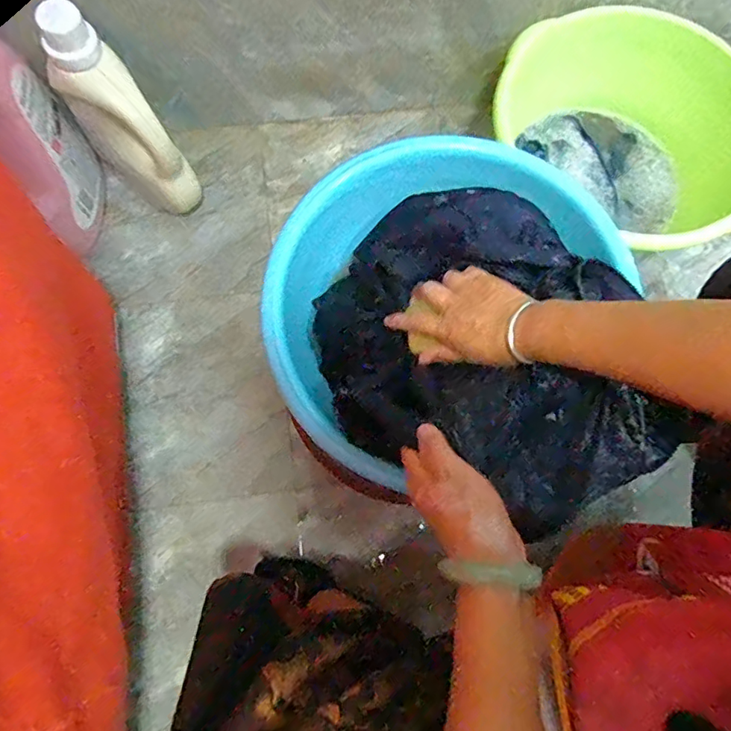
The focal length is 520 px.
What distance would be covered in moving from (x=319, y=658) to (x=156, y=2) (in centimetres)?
75.1

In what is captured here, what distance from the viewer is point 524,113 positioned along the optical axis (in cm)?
87.3

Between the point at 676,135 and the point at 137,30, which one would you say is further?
the point at 676,135

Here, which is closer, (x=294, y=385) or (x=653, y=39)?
(x=294, y=385)

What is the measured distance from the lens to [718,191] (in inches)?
32.49

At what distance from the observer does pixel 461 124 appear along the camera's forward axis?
0.911 meters

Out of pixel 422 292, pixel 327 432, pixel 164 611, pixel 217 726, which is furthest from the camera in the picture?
pixel 164 611

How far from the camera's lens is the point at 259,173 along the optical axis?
0.851 meters

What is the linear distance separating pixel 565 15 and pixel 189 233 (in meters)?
0.629

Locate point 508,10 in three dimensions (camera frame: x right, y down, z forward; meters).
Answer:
(0.201, -0.500, 0.731)

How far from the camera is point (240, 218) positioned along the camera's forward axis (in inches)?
32.75

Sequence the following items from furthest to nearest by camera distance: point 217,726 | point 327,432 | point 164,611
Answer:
point 164,611
point 327,432
point 217,726

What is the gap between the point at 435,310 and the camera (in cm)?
50.8

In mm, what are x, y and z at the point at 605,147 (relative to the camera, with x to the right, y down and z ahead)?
(383, -349, 830)

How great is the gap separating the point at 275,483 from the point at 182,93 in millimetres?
600

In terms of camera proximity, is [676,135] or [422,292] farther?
[676,135]

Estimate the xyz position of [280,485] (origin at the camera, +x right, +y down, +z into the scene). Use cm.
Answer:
(-11.8, 16.7, 72.4)

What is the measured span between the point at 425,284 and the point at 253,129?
518 millimetres

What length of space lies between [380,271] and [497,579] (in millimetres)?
334

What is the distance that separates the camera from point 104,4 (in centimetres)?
63.4

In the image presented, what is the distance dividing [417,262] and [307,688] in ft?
1.275

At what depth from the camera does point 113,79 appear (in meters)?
0.615

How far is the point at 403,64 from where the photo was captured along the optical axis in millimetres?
791
